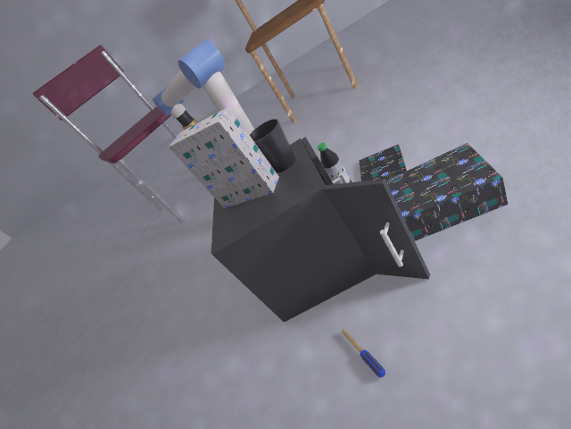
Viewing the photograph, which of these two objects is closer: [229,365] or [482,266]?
[482,266]

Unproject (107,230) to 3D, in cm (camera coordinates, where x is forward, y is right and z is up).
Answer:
(232.0, -128.1, -11.2)

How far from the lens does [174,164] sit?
258.2cm

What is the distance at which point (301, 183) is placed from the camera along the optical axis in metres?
0.731

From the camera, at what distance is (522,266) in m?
0.665

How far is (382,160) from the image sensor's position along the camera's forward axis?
114.3 centimetres

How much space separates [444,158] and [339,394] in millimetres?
645

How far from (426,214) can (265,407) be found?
600mm

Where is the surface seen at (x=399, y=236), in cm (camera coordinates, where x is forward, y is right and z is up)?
(67.8, 23.9, -4.6)

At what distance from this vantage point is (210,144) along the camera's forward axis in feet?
2.307

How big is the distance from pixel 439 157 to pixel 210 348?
2.830 feet

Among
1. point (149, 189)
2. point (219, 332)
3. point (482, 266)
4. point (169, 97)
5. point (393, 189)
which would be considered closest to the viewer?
point (482, 266)

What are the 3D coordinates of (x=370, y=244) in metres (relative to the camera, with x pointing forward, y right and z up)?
(0.746, 0.197, -0.069)

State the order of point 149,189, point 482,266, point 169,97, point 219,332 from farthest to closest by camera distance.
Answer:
point 149,189 → point 169,97 → point 219,332 → point 482,266

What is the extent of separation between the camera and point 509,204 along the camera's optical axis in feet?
2.551

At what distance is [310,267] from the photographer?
0.792m

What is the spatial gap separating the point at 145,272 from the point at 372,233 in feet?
4.014

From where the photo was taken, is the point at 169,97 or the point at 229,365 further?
the point at 169,97

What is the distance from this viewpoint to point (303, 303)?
863 millimetres

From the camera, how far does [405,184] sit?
0.880 m

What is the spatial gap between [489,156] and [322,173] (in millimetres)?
498

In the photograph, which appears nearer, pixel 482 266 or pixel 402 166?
pixel 482 266

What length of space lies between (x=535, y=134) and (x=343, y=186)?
0.639 metres
